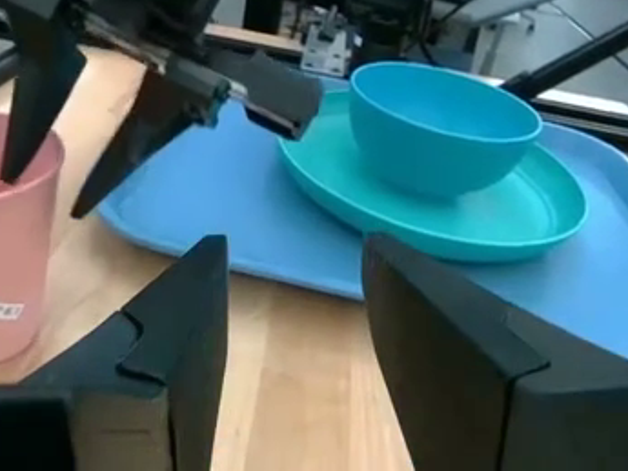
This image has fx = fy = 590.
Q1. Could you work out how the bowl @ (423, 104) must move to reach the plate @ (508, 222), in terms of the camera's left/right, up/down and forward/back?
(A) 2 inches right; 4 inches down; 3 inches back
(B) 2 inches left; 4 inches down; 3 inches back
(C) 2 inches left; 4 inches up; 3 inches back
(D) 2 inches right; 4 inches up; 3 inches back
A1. A

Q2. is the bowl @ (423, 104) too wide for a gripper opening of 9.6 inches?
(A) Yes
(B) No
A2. B

